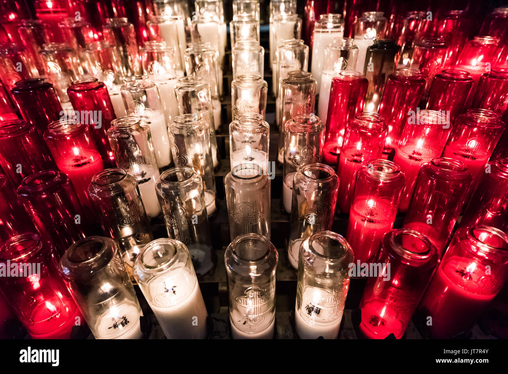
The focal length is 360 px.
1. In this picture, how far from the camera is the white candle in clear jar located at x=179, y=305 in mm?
Approximately 452 mm
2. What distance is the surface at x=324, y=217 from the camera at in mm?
Approximately 544 mm
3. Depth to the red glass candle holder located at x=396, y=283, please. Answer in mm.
Approximately 452 mm
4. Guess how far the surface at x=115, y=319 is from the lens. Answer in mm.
Approximately 478 mm
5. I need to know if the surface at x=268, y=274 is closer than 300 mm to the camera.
No
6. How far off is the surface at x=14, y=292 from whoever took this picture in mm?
Approximately 460 mm
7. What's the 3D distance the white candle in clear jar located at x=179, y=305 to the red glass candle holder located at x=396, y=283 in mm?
Approximately 277 mm
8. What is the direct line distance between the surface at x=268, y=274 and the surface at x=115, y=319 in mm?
Approximately 221 mm
